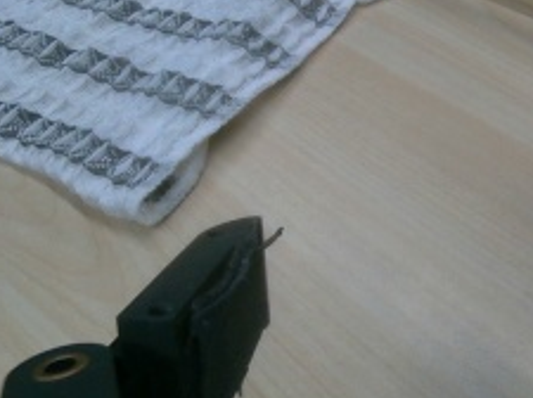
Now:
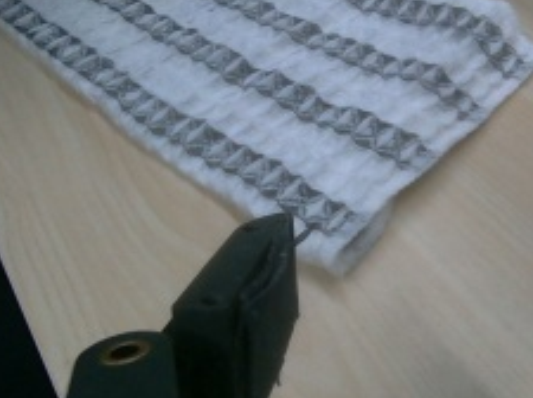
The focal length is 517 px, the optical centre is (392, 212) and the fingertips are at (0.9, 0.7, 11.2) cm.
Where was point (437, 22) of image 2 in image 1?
out of view
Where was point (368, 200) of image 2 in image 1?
[173, 150]
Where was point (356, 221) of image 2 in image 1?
[160, 171]
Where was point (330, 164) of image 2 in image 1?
[138, 125]
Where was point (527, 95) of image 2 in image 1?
[342, 40]
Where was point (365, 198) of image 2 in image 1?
[171, 149]
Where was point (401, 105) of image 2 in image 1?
[209, 62]
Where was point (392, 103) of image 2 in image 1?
[199, 60]
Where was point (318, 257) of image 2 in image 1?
[124, 208]
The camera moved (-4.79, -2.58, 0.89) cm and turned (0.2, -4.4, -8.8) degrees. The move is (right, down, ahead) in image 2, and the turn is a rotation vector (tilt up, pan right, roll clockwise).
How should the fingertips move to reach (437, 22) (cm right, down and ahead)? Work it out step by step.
Same point in image 1: out of view, so can't triangulate
Estimated depth ≈ 22.0 cm
Right of the camera = (x − centre x) × depth ÷ focal length = (437 − 392) × 22.0 ÷ 517 = 1.9 cm
Down from the camera = (y − centre y) × depth ÷ focal length = (22 − 212) × 22.0 ÷ 517 = -8.1 cm
From the fingertips = (right, down, depth) − fingertips = (1.9, -8.1, 22.0) − (0.9, 0.7, 11.2) = (1.0, -8.8, 10.8) cm
Between the fingers? no
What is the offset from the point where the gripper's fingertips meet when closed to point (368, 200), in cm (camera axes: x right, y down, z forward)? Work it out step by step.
Same point in image 1: (173, 150)
Lens distortion: small
With the camera's turn undone = (173, 150) rotated by (-0.2, 4.4, 8.8) degrees = (230, 125)
Disparity in x = 230 − 368 = -138 px
Pixels from centre = 230 − 392 = -162 px
Depth = (focal length × move right − pixels from centre × move ahead) ÷ disparity = (517 × (-4.79) − (-162) × 0.89) ÷ (-138) = (-2476.43 − (-144.18)) ÷ (-138) = -2332.25 ÷ (-138) = 16.9 cm
Right of the camera = (x − centre x) × depth ÷ focal length = (368 − 392) × 16.9 ÷ 517 = -0.8 cm
Down from the camera = (y − centre y) × depth ÷ focal length = (200 − 212) × 16.9 ÷ 517 = -0.4 cm
From the fingertips = (right, down, depth) − fingertips = (-0.8, -0.4, 16.9) − (0.9, 0.7, 11.2) = (-1.7, -1.1, 5.7) cm
Between the fingers? no
